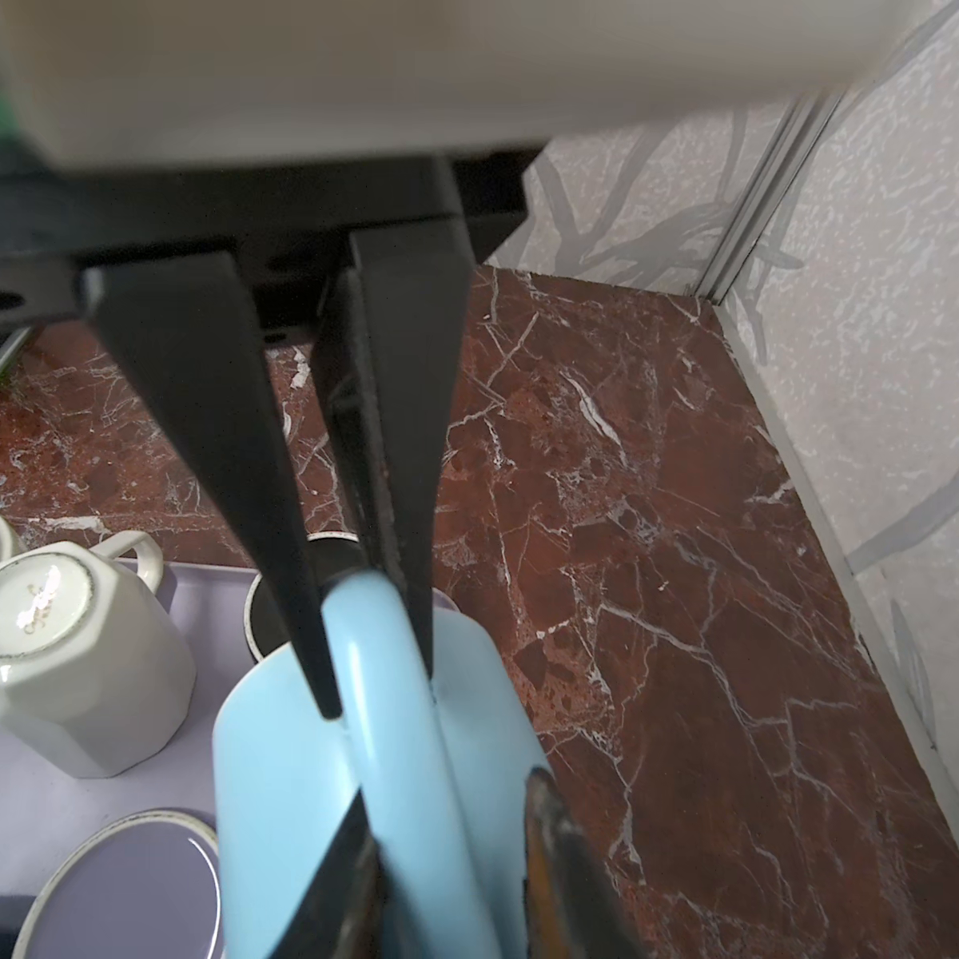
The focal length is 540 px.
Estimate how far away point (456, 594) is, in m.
0.389
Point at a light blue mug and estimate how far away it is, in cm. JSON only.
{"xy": [435, 744], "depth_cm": 7.5}
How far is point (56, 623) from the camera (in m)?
0.227
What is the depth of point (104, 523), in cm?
38.0
